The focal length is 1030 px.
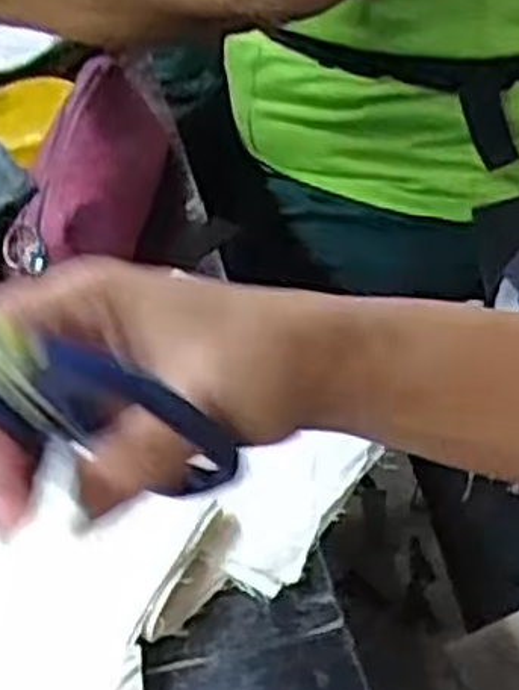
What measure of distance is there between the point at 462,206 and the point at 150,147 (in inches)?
12.99

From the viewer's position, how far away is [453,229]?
3.017ft

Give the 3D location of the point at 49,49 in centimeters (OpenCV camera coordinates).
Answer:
(-15.7, -21.7, 85.1)

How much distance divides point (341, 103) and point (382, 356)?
607 millimetres

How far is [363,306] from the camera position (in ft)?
1.14

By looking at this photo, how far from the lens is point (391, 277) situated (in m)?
0.97

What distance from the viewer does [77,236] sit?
589 mm

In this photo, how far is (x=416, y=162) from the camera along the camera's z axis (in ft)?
3.01

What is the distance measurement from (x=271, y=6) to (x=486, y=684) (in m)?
0.49

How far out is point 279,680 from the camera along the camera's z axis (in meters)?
0.42

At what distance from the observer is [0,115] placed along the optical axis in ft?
2.70

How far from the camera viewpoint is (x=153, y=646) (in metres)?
0.43

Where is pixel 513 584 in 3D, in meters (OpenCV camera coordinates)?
(0.188, 0.176, 0.730)

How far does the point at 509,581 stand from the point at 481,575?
0.82 inches

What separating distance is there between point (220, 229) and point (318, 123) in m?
0.28

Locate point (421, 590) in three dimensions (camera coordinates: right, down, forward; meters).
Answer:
(0.220, 0.333, 1.354)

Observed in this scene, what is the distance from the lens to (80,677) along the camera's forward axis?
40.5 cm
